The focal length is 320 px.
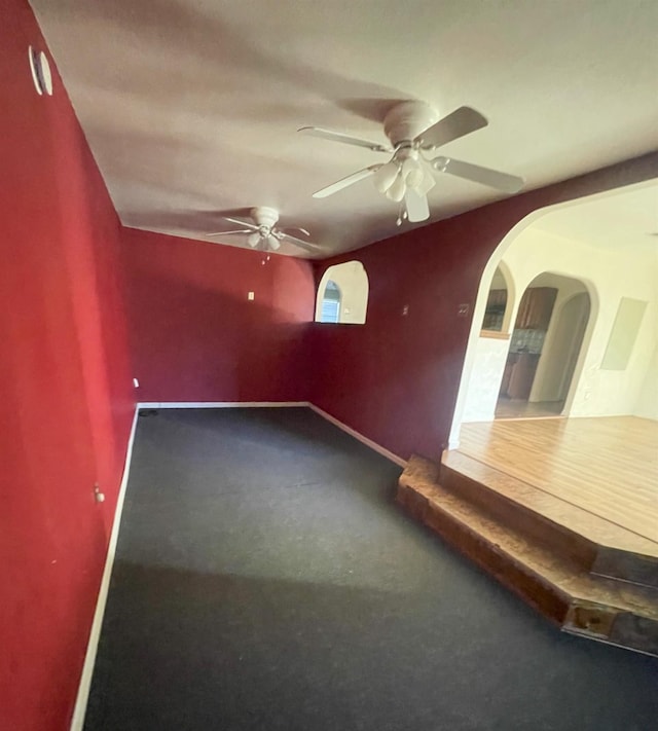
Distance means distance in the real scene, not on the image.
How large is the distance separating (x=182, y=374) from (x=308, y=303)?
2185mm

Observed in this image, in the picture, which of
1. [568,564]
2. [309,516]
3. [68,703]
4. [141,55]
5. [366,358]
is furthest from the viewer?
[366,358]

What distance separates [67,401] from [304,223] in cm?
275

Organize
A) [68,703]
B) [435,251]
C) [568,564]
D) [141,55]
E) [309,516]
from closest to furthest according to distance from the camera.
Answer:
[68,703] < [141,55] < [568,564] < [309,516] < [435,251]

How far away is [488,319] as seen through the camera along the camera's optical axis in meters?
5.60

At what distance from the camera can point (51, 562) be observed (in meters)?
0.94

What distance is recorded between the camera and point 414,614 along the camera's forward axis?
1.65m

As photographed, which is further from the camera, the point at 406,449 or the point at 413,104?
the point at 406,449

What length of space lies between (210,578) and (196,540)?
1.13 feet

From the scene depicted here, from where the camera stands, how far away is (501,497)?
7.30 feet

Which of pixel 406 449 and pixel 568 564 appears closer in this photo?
pixel 568 564

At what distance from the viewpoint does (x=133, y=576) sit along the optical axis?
1.74 m

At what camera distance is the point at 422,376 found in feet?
10.4

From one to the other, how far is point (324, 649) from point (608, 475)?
2715 millimetres

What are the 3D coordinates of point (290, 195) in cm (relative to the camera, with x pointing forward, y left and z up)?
(259, 31, 135)

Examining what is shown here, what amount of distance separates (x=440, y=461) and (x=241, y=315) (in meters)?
3.41

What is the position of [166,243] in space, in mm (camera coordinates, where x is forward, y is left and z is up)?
(4254, 2138, 1605)

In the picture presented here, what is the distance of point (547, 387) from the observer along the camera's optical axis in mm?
5594

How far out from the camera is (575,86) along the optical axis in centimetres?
126

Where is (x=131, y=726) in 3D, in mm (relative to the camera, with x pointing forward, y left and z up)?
(1117, 682, -1244)

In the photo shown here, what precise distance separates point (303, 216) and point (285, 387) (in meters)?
2.86

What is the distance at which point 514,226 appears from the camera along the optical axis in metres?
2.38
